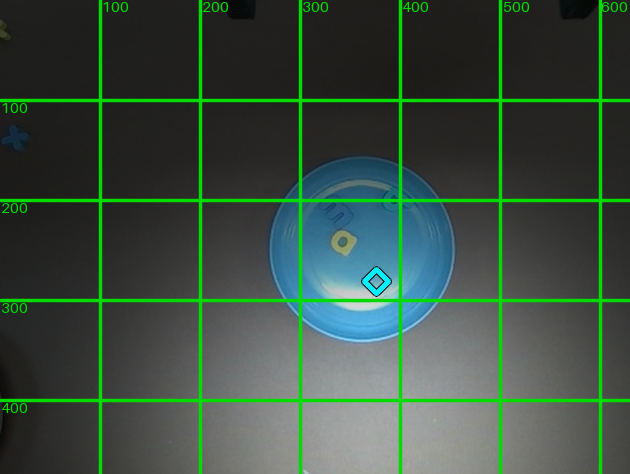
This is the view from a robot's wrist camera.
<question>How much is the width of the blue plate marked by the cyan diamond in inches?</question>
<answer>7.8</answer>
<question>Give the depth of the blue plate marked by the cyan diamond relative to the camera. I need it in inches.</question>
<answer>22.1</answer>
